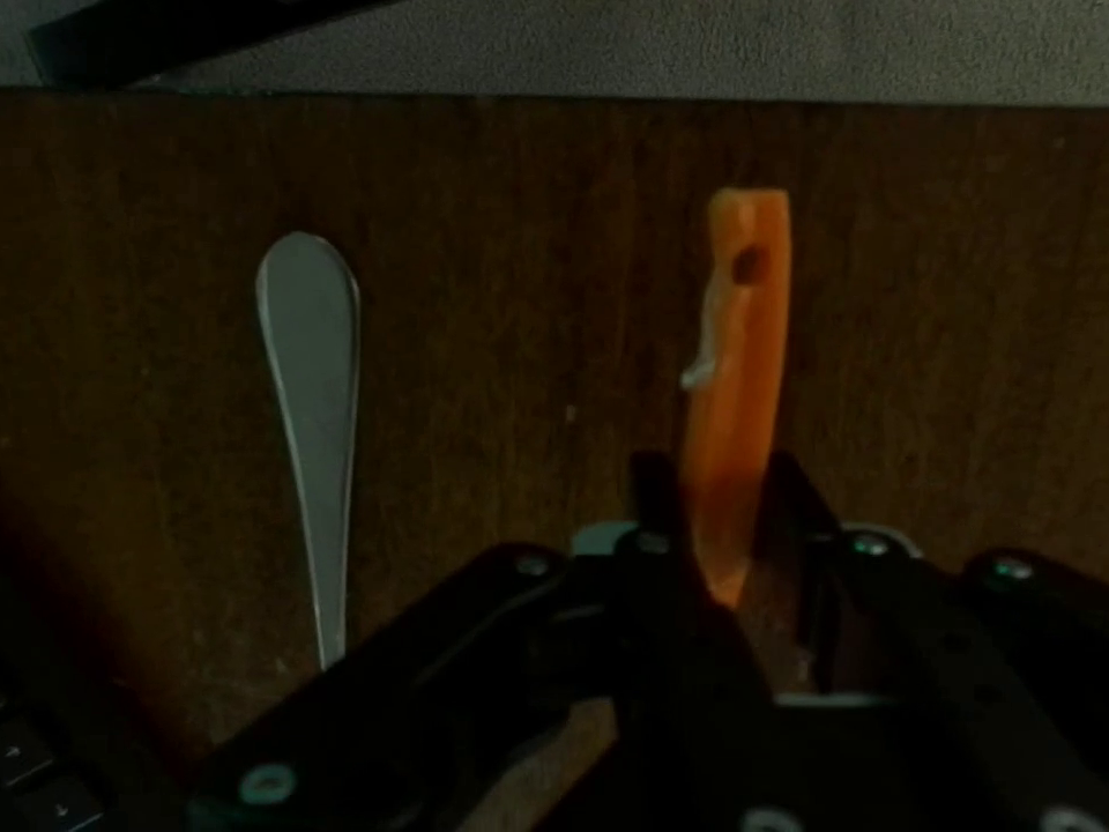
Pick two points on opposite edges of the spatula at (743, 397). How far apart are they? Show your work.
Real size ≈ 1.8 cm
Opposite edges: (684, 389), (779, 403)
Apparent size = sqrt((779 - 684)^2 + (403 - 389)^2) = 96 px
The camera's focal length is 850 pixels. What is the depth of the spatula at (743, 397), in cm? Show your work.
Depth = focal length * real size / apparent size = 850 * 1.8 / 96 = 15.9 cm
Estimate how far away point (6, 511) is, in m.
0.211
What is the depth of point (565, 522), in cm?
20.8
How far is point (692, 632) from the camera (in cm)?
9.8
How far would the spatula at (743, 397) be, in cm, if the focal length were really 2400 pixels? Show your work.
Depth = focal length * real size / apparent size = 2400 * 1.8 / 96 = 45.0 cm
